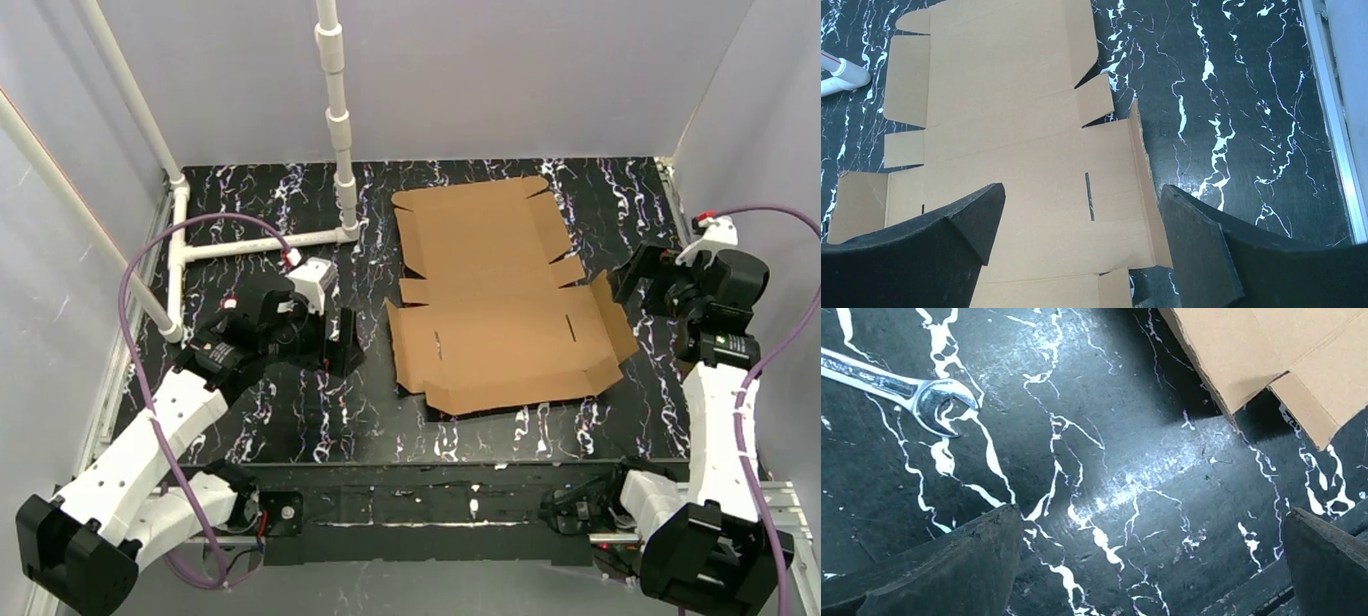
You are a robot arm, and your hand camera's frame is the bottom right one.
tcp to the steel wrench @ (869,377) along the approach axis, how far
approx. 114 millimeters
